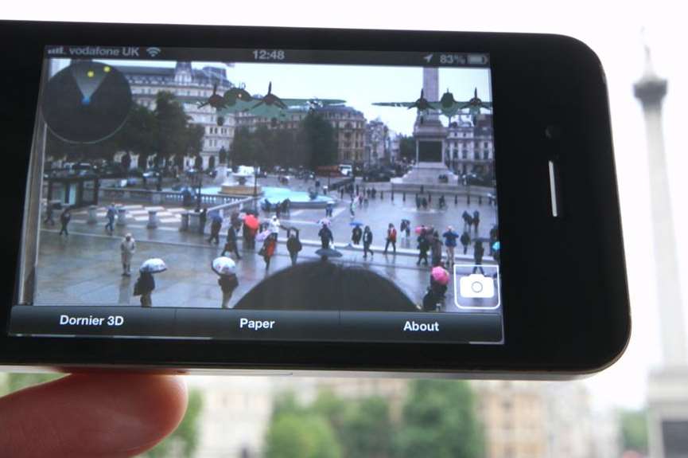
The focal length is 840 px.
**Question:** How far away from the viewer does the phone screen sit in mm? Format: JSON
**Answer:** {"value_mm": 134}

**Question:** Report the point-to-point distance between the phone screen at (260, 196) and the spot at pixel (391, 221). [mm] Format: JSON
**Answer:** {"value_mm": 21}

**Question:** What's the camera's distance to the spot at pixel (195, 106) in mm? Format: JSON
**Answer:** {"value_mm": 132}

